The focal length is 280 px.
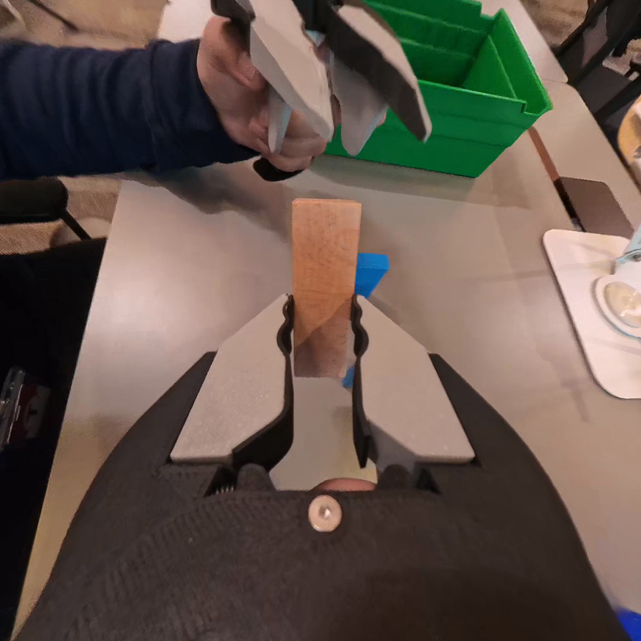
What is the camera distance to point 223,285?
26.8 cm

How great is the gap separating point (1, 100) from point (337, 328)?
0.347m

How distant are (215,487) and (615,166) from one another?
29.21 inches

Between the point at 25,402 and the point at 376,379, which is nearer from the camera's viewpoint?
the point at 376,379

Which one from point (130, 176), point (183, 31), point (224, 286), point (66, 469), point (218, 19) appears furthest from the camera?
point (183, 31)

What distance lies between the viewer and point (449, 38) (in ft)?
1.308

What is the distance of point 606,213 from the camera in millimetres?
421

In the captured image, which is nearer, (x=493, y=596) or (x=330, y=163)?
(x=493, y=596)

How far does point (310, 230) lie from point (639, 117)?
38.4cm

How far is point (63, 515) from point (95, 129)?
0.307 meters

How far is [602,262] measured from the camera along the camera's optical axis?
373mm

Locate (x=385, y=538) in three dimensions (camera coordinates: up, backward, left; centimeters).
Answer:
(-3.7, -4.6, -1.1)

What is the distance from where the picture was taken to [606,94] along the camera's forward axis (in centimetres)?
114.8

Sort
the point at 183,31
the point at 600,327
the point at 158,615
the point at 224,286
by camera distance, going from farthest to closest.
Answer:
the point at 183,31 → the point at 600,327 → the point at 224,286 → the point at 158,615

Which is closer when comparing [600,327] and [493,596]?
[493,596]

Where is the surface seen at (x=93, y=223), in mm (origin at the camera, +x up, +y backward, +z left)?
(368, -1063, 861)

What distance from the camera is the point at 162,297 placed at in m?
0.254

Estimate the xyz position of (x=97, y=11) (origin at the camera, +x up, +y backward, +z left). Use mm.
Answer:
(1707, -1556, 1229)

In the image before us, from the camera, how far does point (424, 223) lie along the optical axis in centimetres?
34.6

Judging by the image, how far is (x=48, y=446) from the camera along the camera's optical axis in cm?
31.0

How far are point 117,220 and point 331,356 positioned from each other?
0.266m

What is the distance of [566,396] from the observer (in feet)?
0.952

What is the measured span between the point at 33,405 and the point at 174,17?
554mm
